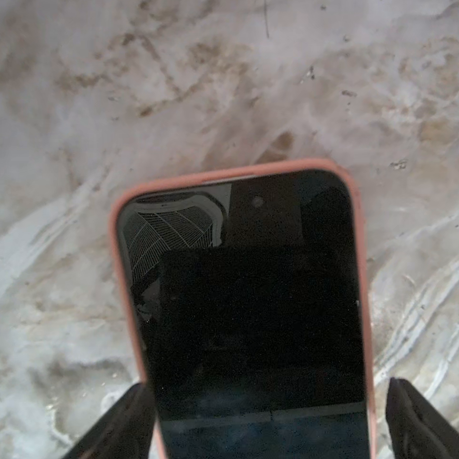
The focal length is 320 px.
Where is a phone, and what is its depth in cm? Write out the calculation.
Position in the image: (246, 315)
Opposite edges: (141, 350), (362, 327)
Span in pixels = sqrt((362 - 141)^2 + (350 - 327)^2) = 222 px
Real span ≈ 7.2 cm
Distance from the camera = focal length * real span / span in pixels = 320 * 7.2 / 222 = 10.4 cm
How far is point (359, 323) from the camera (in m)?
0.105
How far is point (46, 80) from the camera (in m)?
0.095
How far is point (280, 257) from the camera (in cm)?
9.9
